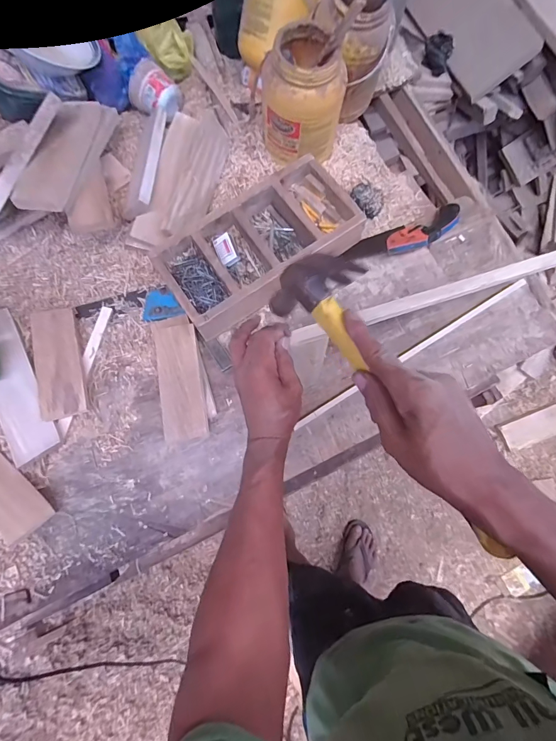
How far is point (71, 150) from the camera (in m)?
0.643
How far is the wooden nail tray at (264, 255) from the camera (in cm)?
69.1
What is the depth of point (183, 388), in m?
0.635
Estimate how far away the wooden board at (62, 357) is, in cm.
64.6
